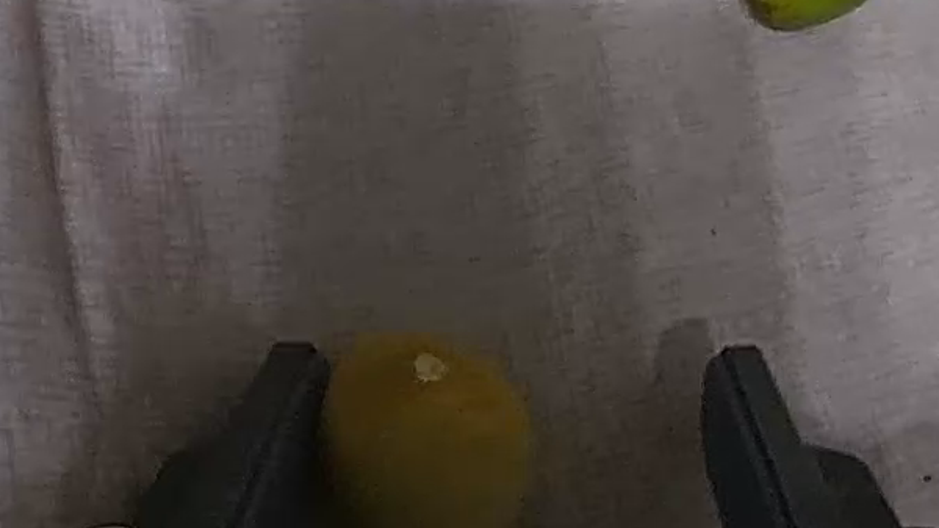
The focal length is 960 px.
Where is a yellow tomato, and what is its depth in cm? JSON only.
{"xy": [424, 448], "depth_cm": 10.2}
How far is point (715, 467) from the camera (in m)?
0.107
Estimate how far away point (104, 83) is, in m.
0.122
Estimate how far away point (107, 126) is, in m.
0.119
